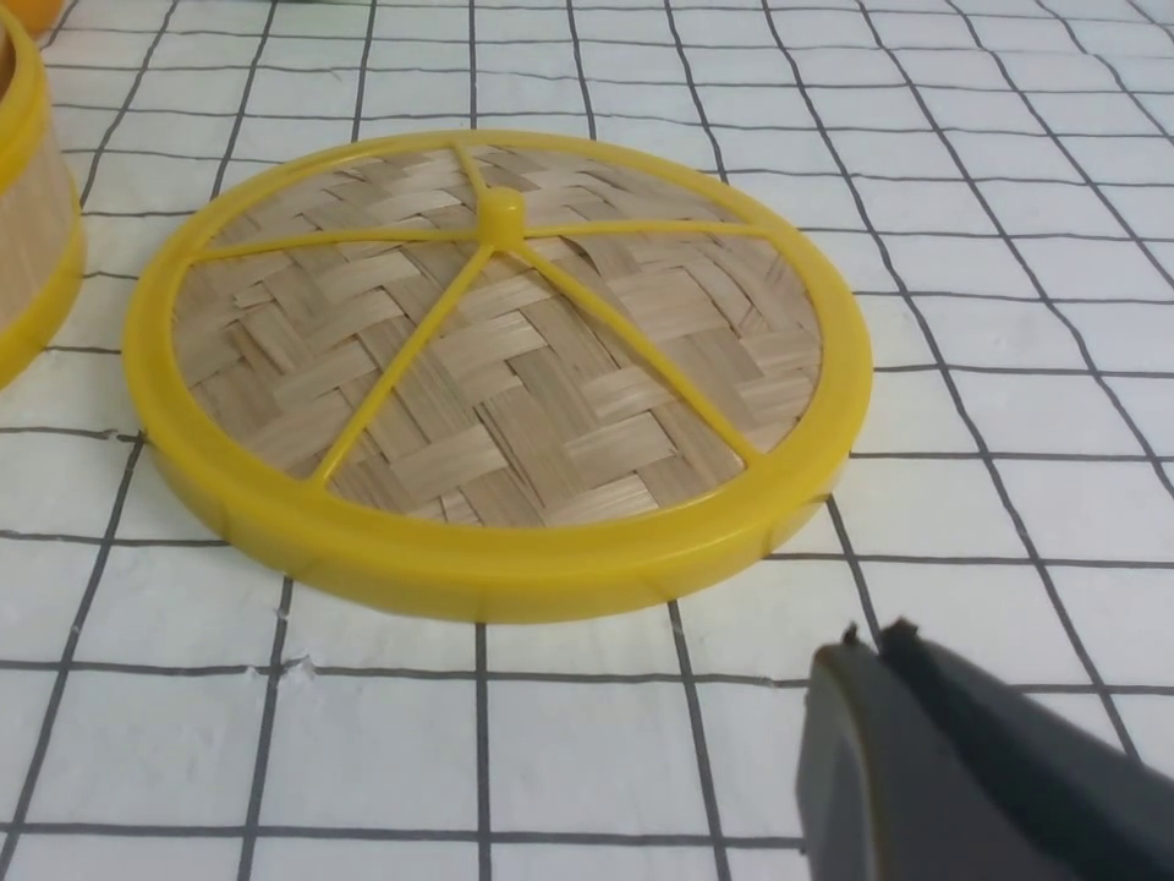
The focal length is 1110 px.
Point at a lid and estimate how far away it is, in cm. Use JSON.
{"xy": [592, 332], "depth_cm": 31.7}
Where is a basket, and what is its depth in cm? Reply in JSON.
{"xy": [499, 353], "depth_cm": 31.1}
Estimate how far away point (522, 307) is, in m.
0.322
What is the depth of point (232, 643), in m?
0.274
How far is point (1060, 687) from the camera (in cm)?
26.2
